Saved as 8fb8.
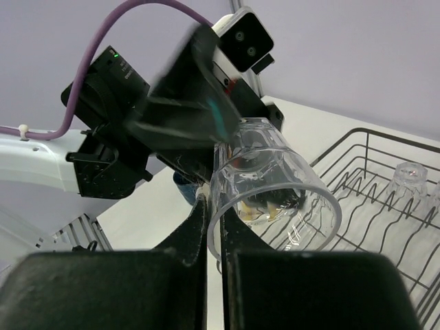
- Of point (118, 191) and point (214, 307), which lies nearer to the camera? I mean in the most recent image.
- Point (118, 191).
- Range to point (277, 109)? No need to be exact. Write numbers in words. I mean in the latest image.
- Twenty-five centimetres.
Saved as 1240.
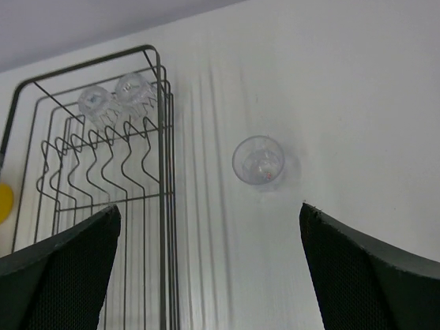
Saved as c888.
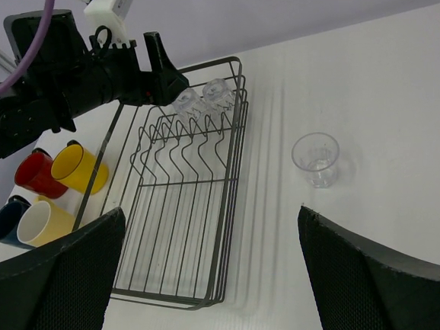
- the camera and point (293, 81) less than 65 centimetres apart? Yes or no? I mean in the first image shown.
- No.
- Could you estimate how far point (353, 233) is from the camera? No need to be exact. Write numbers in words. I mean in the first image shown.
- Forty-nine centimetres.
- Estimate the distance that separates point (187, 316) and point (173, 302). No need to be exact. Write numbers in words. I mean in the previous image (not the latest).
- Three centimetres.
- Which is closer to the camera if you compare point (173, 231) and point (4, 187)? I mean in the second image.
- Point (173, 231).
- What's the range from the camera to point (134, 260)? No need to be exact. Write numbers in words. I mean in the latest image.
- Fifty-two centimetres.
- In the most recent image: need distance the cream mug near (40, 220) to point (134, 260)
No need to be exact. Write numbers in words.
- Twenty-two centimetres.
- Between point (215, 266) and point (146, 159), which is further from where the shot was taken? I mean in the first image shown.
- Point (215, 266).
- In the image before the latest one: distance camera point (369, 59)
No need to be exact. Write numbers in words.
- Forty-five centimetres.
